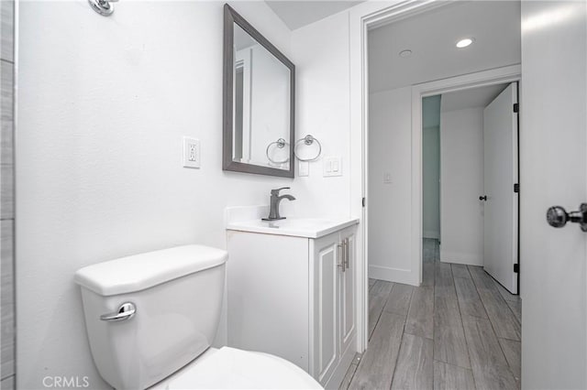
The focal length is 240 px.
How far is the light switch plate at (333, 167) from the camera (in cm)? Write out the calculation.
Edges: (332, 156), (332, 176)
True size ≈ 13.5 cm
Apparent size = 176 - 156 = 20 px
Depth = focal length · true size / apparent size = 240 · 13.5 / 20 = 162.0 cm
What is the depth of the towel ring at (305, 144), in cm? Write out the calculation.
Edges: (294, 148), (322, 148)
True size ≈ 19.5 cm
Apparent size = 322 - 294 = 28 px
Depth = focal length · true size / apparent size = 240 · 19.5 / 28 = 167.1 cm
